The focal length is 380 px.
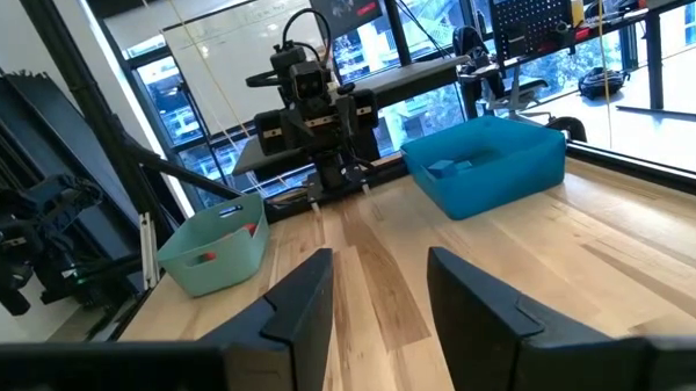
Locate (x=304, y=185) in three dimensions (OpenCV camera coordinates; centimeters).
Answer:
(-10.2, -2.4, 88.7)

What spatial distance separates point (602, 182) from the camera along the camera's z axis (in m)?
0.484

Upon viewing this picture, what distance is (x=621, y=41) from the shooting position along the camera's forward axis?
3244mm

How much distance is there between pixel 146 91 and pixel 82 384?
12.761 feet

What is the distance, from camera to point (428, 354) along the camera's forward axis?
32.0cm

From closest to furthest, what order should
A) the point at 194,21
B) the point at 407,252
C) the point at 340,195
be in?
1. the point at 407,252
2. the point at 340,195
3. the point at 194,21

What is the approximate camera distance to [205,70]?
10.635 feet

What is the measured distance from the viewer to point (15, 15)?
236.9 cm

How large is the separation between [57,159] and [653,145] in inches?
152.62

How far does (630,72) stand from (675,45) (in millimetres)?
333

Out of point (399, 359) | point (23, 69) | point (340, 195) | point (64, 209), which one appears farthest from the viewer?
point (23, 69)

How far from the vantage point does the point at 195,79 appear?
3265 millimetres

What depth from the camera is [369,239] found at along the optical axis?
55.2 cm

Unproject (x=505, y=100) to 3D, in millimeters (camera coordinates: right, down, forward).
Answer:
(1209, -731, 2896)

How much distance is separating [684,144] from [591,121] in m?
0.871

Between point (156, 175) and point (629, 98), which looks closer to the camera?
point (156, 175)

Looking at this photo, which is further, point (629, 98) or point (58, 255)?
point (629, 98)

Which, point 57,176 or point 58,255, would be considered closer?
point 58,255

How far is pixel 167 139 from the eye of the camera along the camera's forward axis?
352.5 cm

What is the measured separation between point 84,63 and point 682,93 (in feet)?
12.460

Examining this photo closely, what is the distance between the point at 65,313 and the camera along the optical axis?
2.614 ft

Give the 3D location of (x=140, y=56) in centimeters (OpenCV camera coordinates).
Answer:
(-179.5, -120.6, 325.8)

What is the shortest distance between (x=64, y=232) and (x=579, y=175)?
39.96 inches
